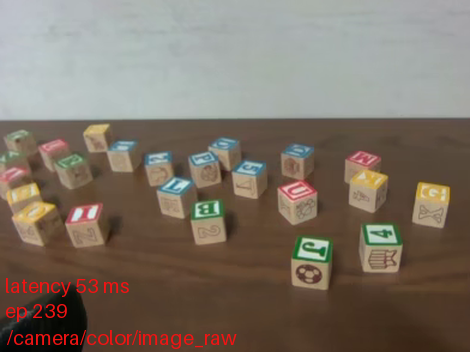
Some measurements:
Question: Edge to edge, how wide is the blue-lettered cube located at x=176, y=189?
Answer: 1.6 inches

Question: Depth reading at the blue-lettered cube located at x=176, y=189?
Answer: 16.0 inches

